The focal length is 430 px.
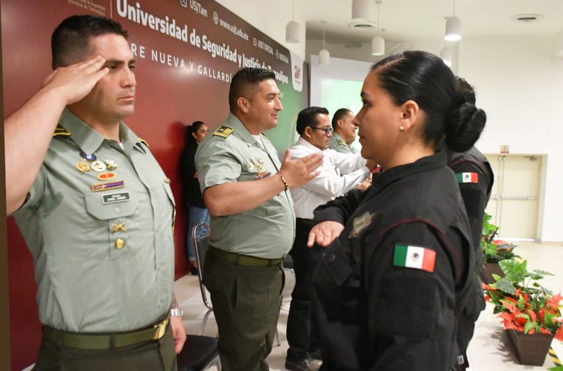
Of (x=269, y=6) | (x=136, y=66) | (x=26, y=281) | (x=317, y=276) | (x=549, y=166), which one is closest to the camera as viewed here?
(x=317, y=276)

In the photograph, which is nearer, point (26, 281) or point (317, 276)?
point (317, 276)

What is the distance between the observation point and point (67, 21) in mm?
1229

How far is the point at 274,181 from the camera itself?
1.79m

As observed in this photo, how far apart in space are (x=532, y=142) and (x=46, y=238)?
9.20 m

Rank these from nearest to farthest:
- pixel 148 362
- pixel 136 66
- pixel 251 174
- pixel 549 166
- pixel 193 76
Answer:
pixel 148 362, pixel 251 174, pixel 136 66, pixel 193 76, pixel 549 166

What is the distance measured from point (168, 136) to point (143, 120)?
0.45 m

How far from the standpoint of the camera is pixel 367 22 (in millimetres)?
7371

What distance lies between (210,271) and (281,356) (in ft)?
3.91

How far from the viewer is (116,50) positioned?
1.27 m

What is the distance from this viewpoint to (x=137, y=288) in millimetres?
1229

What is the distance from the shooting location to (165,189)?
4.65 feet

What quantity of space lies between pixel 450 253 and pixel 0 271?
0.77 metres

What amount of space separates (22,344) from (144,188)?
5.90ft

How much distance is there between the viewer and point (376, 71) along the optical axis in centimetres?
108

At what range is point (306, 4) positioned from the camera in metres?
7.14

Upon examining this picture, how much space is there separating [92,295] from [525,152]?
9067 mm

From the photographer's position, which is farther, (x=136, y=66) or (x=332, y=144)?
(x=332, y=144)

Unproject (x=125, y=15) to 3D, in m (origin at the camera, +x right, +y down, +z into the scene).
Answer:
(-1.15, -1.25, 3.21)

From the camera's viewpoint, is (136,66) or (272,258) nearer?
(272,258)

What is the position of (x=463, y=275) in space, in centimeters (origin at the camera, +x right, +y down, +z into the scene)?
(38, 19, 91)

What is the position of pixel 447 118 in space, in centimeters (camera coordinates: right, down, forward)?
(40, -16, 104)

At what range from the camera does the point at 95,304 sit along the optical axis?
1158 mm
